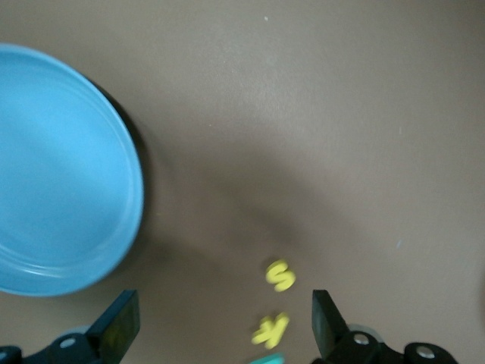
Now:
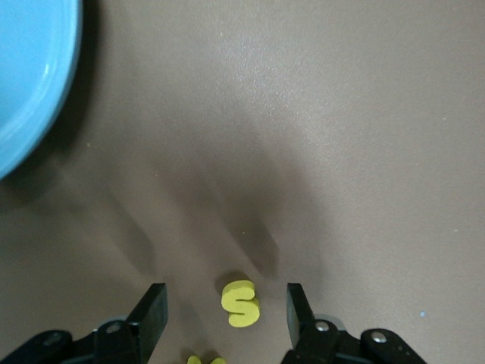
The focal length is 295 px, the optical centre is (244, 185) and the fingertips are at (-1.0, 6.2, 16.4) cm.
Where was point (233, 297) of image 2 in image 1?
[273, 273]
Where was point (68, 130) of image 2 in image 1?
[145, 210]
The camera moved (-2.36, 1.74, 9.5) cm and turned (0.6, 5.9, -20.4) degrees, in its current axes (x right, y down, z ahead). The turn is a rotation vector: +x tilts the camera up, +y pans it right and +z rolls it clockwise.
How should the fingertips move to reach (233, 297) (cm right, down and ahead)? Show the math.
Same point in image 1: (273, 273)
Lens distortion: small
Corrected for the turn = (273, 273) rotated by (-0.6, -5.9, 20.4) degrees = (210, 276)
Shift in x = 210 - 233 = -23 px
Pixels from centre = 210 - 244 = -34 px
Depth = (focal length · move right - pixels from centre · move ahead) / shift = (295 · (-2.36) - (-34) · 9.5) / (-23) = (-696.2 - (-323)) / (-23) = -373.2 / (-23) = 16.2 cm
Right of the camera = (x - centre x) · depth / focal length = (233 - 244) · 16.2 / 295 = -0.6 cm
Down from the camera = (y - centre y) · depth / focal length = (297 - 185) · 16.2 / 295 = 6.2 cm
From the fingertips = (right, down, depth) - fingertips = (-0.6, 6.2, 16.2) - (-1.0, 6.2, 16.4) = (0.4, 0.0, -0.2) cm
Between the fingers? yes
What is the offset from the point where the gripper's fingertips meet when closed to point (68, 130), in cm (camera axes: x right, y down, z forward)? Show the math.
Same point in image 1: (145, 210)
Lens distortion: small
Corrected for the turn = (145, 210) rotated by (-0.6, -5.9, 20.4) degrees = (107, 171)
Shift in y = 171 - 130 = 41 px
Pixels from centre = 171 - 185 = -14 px
Depth = (focal length · move down - pixels from centre · move ahead) / shift = (295 · 1.74 - (-14) · 9.5) / 41 = (513.3 - (-133)) / 41 = 646.3 / 41 = 15.8 cm
Right of the camera ≈ -9.6 cm
Down from the camera ≈ -3.0 cm
From the fingertips = (right, down, depth) - fingertips = (-9.6, -3.0, 15.8) - (-1.0, 6.2, 16.4) = (-8.6, -9.2, -0.6) cm
Between the fingers? no
